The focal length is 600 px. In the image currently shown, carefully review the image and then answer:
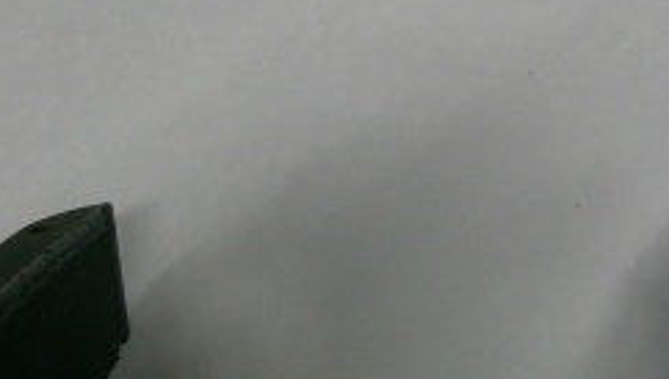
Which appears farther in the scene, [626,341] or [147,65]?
[147,65]

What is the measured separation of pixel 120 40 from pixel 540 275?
0.100 m

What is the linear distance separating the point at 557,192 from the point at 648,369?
3.5cm

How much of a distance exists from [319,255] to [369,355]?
2.0 cm

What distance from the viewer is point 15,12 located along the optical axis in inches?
5.41

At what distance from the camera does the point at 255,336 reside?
0.106 meters

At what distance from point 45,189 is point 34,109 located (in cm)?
1.9

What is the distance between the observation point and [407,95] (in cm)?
12.4

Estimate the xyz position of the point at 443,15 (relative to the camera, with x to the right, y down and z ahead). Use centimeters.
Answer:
(2.4, -3.9, 13.2)

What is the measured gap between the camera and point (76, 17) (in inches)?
5.36

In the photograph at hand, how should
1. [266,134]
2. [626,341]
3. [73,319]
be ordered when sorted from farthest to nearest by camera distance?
1. [266,134]
2. [626,341]
3. [73,319]

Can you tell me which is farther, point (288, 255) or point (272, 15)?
point (272, 15)

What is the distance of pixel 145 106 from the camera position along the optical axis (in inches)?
4.96

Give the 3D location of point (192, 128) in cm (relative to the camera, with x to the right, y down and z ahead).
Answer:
(-2.9, -1.2, 12.3)

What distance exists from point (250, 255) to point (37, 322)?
4.8 centimetres

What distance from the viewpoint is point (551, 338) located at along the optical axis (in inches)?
4.05

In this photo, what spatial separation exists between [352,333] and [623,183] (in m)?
0.059

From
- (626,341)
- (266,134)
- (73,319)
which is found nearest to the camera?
(73,319)

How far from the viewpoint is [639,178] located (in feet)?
0.373

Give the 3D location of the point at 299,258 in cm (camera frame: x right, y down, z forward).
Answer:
(-0.6, 1.3, 11.1)

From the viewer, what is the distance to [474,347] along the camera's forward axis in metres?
0.103

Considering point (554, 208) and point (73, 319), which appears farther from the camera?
point (554, 208)

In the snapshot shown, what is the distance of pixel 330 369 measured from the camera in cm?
10.3
